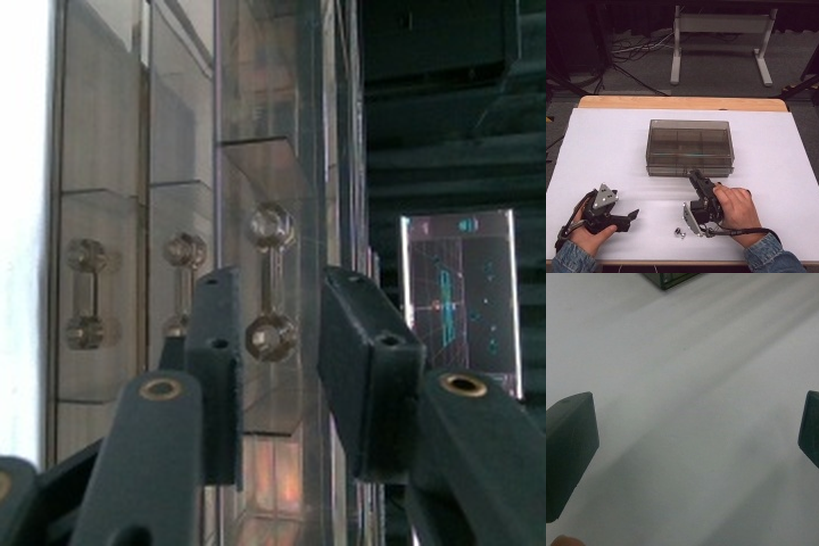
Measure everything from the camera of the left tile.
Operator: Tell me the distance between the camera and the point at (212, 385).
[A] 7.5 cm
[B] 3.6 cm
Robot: [A] 7.5 cm
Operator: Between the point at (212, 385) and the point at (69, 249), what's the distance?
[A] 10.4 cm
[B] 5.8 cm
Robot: [A] 10.4 cm
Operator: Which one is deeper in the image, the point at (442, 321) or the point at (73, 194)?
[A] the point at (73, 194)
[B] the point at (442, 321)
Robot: [B] the point at (442, 321)
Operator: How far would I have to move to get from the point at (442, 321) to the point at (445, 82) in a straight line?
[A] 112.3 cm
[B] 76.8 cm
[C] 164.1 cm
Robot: [B] 76.8 cm
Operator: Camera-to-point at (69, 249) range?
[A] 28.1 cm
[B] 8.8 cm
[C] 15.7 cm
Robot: [C] 15.7 cm
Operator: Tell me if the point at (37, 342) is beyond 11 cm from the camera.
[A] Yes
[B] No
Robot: [A] Yes
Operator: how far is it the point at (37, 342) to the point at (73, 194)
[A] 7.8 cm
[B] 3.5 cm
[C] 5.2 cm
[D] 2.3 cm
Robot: [C] 5.2 cm
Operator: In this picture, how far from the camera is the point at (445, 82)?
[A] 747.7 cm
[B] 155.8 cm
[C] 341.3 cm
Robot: [B] 155.8 cm
